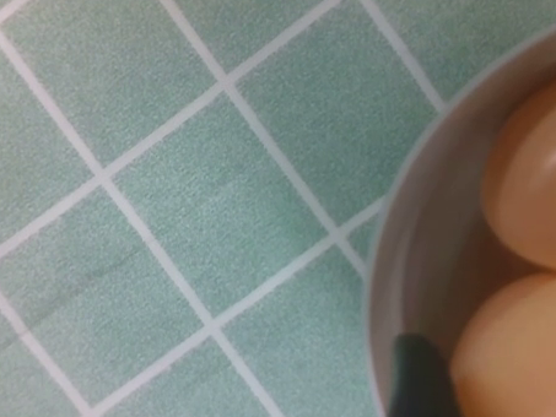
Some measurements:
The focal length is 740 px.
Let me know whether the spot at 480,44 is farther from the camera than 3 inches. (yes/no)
yes

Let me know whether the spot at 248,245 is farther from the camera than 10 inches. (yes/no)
no

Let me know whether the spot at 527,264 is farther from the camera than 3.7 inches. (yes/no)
yes

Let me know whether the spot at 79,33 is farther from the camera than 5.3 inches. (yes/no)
yes

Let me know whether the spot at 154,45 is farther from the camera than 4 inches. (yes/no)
yes

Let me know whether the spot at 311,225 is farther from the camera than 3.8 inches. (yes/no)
yes

